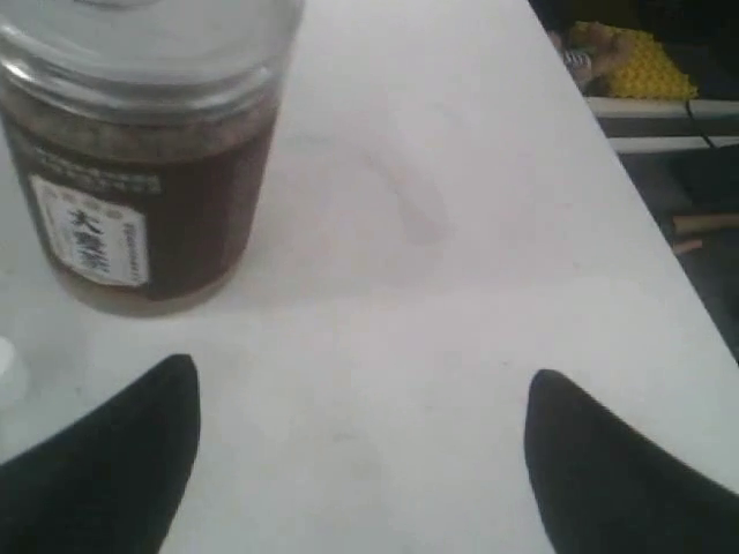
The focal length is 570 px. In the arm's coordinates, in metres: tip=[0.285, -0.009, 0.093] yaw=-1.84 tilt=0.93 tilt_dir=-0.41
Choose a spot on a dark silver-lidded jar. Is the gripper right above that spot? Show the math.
Dark silver-lidded jar: at (144, 162)
Where the gripper would land: (309, 484)
Gap right in the picture ≈ -0.054 m
Gap up in the picture ≈ 0.053 m
Picture right, in the arm's axes = (cos(yaw), sin(yaw)) = (cos(-1.84), sin(-1.84)) = (-0.266, -0.964)
Picture up, in the arm's axes = (-sin(yaw), cos(yaw)) = (0.964, -0.266)
Move = gap right × picture right + gap up × picture up = -0.054 × (-0.266, -0.964) + 0.053 × (0.964, -0.266) = (0.065, 0.038) m
New position = tip + move = (0.285, -0.009) + (0.065, 0.038) = (0.350, 0.029) m
Length of the move = √(0.065² + 0.038²) = 0.075 m
Lined up (within 0.02 m)? 0.075 ≥ 0.02, so no
